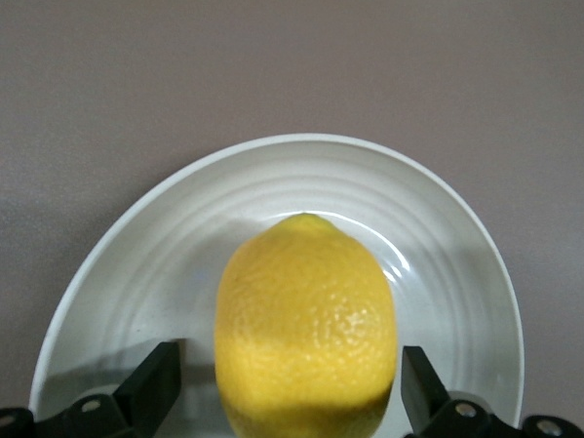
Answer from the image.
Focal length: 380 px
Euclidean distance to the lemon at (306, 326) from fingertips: 70 millimetres
